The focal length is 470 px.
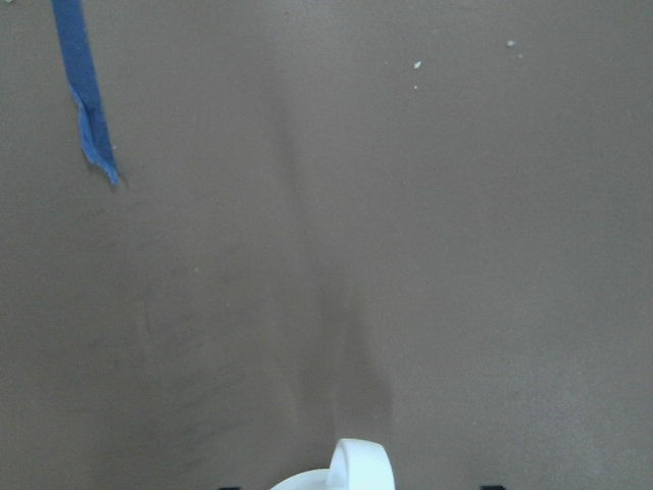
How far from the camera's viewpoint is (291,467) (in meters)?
0.181

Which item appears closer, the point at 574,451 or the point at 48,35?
the point at 48,35

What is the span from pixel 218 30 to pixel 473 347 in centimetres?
15.2

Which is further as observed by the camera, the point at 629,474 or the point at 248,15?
the point at 629,474

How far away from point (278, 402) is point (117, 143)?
0.112 m

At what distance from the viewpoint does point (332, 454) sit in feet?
0.598

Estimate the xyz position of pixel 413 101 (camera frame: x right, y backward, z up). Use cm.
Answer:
(3.3, -17.7, 5.4)

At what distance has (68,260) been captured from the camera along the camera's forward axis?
171 millimetres

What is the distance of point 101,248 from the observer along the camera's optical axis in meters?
0.172

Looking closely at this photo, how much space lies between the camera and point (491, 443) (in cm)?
18.7

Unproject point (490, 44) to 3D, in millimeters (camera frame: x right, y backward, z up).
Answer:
(62, -178, 76)

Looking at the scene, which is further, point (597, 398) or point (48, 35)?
point (597, 398)

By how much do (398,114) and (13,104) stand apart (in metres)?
0.138

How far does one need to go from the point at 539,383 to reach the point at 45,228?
19.5 cm

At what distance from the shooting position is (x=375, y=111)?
0.176 m

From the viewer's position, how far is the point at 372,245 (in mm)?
179

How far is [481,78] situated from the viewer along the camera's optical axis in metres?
0.178

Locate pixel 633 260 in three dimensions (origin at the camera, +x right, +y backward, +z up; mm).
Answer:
(121, -187, -5)

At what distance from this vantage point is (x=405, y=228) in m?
0.180

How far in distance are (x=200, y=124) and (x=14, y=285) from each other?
0.089m

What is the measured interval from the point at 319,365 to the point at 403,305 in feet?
0.129
